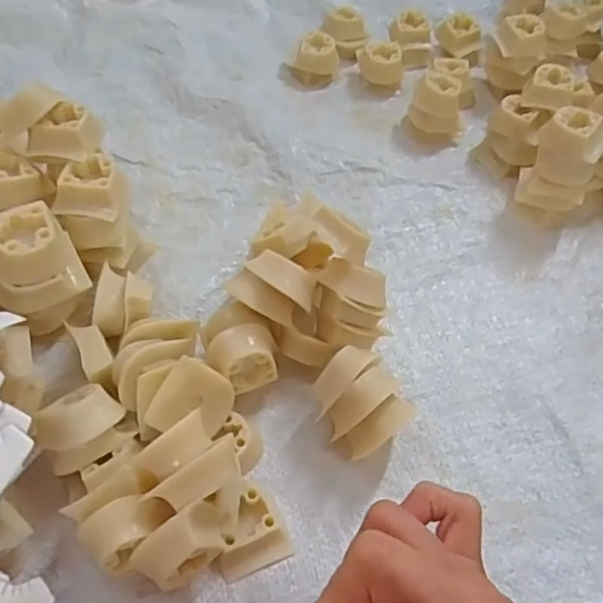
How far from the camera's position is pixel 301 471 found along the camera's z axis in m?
0.327

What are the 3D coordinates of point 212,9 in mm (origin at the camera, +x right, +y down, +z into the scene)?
(-87, -285, 566)

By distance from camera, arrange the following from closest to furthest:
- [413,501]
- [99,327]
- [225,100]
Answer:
[413,501] → [99,327] → [225,100]

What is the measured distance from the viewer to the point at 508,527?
0.316 metres

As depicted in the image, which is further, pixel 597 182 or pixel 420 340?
pixel 597 182

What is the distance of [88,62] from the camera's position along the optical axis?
514mm

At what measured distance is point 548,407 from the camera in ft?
1.172

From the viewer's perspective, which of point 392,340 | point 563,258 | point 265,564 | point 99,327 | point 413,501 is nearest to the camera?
point 413,501

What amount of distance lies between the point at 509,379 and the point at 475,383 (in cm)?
2.3

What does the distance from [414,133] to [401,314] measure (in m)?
0.188

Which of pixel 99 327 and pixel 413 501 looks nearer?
pixel 413 501

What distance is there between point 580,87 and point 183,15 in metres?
0.363

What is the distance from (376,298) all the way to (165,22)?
0.367 m

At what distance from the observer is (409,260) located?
0.418 metres

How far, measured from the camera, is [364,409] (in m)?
0.305

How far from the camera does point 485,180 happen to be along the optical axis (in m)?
0.475

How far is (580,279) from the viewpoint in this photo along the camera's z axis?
0.420m

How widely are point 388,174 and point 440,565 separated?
321 millimetres

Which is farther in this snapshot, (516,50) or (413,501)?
(516,50)

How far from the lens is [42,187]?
0.354 metres

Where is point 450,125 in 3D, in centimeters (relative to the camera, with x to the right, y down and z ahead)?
(12.2, -14.4, 47.4)

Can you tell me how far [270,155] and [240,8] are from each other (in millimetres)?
211

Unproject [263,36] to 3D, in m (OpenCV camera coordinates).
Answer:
(-0.037, -0.257, 0.564)
